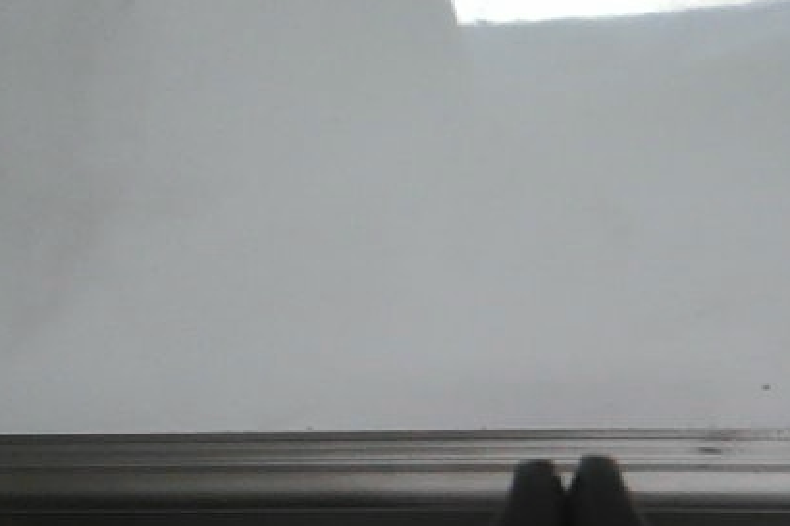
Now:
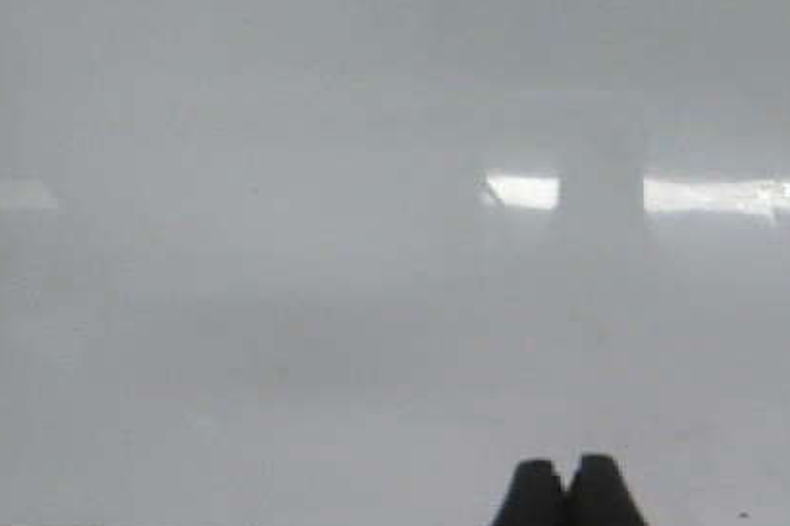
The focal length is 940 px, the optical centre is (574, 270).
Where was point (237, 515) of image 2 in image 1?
[294, 408]
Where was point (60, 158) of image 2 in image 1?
[182, 105]
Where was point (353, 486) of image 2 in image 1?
[401, 375]
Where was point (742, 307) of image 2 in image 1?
[748, 194]
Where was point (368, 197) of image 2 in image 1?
[427, 120]
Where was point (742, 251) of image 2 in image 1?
[744, 147]
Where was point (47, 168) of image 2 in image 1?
[170, 113]
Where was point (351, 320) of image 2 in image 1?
[407, 223]
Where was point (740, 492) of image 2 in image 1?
[761, 365]
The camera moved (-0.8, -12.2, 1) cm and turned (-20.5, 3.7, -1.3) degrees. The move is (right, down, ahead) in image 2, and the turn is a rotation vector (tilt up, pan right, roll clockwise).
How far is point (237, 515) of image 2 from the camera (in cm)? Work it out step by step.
Same point in image 1: (294, 408)
Lens distortion: small
Corrected for the turn = (294, 408) rotated by (20.5, -3.7, 1.3) degrees = (222, 59)
Parallax in y = 59 - 515 = -456 px
Pixels from centre = 59 - 270 = -211 px
Depth = (focal length * move down - pixels from centre * move ahead) / parallax = (940 * (-12.2) - (-211) * 1) / (-456) = (-11468 - (-211)) / (-456) = -11257 / (-456) = 24.7 cm
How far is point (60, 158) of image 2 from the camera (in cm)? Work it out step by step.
Same point in image 1: (182, 105)
Lens distortion: small
Corrected for the turn = (182, 105) rotated by (20.5, -3.7, 1.3) degrees = (52, -308)
Parallax in y = -308 - 158 = -466 px
Pixels from centre = -308 - 270 = -578 px
Depth = (focal length * move down - pixels from centre * move ahead) / parallax = (940 * (-12.2) - (-578) * 1) / (-466) = (-11468 - (-578)) / (-466) = -10890 / (-466) = 23.4 cm
